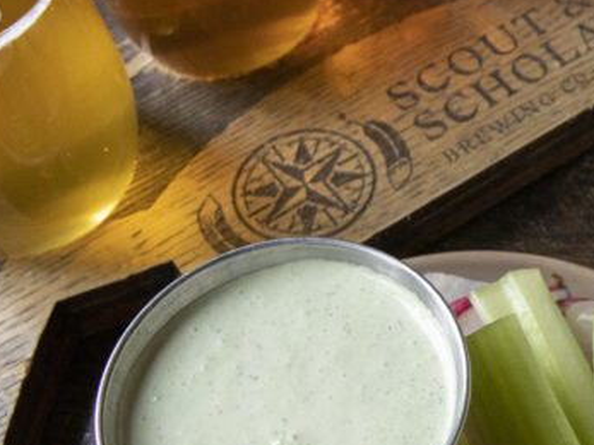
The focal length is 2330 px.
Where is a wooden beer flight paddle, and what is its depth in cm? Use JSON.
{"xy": [233, 182], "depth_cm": 63.2}
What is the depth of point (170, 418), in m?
0.543
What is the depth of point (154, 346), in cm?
55.4
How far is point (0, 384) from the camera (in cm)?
58.4
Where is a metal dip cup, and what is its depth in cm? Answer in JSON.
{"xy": [199, 288], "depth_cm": 56.0}
